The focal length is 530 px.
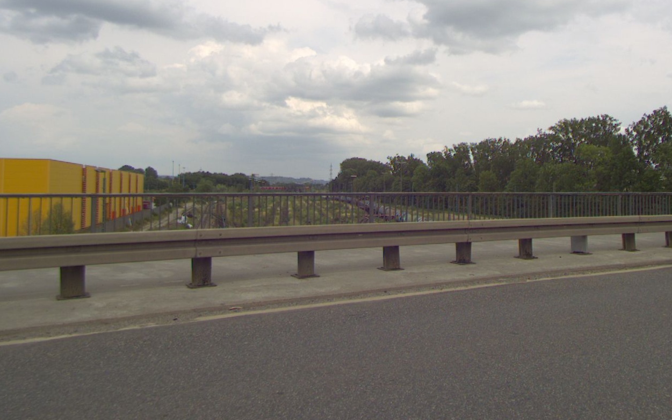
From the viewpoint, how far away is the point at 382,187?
10541mm

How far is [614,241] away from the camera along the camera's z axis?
10261 millimetres

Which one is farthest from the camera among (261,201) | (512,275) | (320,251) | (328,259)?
(261,201)

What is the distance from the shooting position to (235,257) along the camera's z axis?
7.89m

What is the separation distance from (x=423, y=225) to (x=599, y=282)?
7.89 feet

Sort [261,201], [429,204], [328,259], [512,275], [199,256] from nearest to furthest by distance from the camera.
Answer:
1. [199,256]
2. [512,275]
3. [328,259]
4. [261,201]
5. [429,204]

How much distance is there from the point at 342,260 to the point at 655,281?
13.7 ft

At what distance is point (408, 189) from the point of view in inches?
428

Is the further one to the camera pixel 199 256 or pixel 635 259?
pixel 635 259

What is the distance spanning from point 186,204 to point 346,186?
3020 millimetres

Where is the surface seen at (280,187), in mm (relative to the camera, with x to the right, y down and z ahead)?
(-987, -389, 9512)

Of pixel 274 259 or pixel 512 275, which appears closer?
pixel 512 275

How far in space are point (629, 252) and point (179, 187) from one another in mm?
7625

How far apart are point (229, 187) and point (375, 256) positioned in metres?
2.93

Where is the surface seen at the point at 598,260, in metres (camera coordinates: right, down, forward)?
(4.11, 0.76, 8.22)

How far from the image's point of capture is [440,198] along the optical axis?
11279 mm

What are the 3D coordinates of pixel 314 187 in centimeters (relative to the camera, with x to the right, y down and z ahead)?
(-40, -40, 982)

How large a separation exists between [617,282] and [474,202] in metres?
4.86

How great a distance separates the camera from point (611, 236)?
1122 cm

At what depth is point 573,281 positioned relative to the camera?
695 centimetres

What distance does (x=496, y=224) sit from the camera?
26.6 ft

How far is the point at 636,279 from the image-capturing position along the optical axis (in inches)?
281

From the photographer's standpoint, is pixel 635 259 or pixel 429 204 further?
pixel 429 204
